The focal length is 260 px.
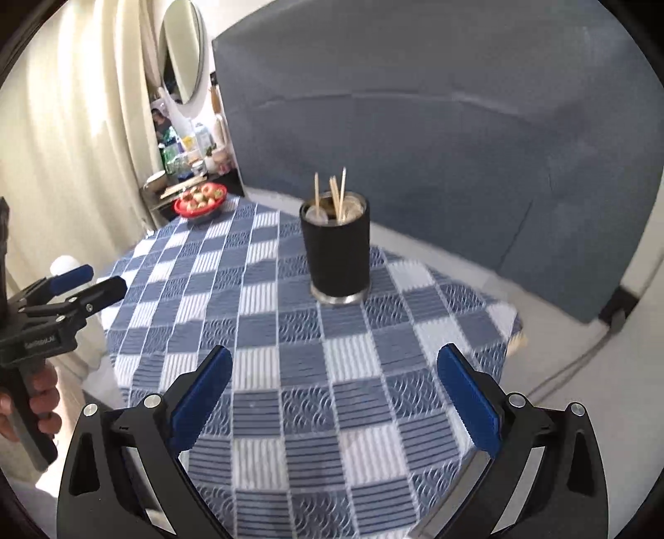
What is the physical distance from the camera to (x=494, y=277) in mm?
448

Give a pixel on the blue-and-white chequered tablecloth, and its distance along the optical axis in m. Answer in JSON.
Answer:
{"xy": [290, 327], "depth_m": 0.419}

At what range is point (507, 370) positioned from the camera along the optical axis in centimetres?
50.8

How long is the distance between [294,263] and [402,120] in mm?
365

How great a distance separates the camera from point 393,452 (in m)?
0.256

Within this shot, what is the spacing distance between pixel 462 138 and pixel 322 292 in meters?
0.366

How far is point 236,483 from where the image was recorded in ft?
0.755

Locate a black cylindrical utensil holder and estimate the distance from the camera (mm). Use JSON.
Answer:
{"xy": [338, 253], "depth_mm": 369}

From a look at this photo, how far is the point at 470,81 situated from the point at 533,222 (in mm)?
257

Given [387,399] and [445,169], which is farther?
[445,169]

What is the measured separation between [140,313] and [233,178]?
64.9 cm

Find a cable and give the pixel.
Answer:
[581, 360]

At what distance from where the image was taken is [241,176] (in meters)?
0.902

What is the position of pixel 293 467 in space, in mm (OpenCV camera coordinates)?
(-47, 241, 252)

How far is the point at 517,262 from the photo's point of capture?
0.392 metres

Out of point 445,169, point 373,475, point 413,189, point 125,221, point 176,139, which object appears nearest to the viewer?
point 373,475

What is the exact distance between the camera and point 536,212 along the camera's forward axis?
1.037ft

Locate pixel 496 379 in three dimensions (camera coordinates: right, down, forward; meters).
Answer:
(0.250, 0.157, 0.303)

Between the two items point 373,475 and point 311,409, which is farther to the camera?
point 311,409

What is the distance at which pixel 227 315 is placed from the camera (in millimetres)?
447
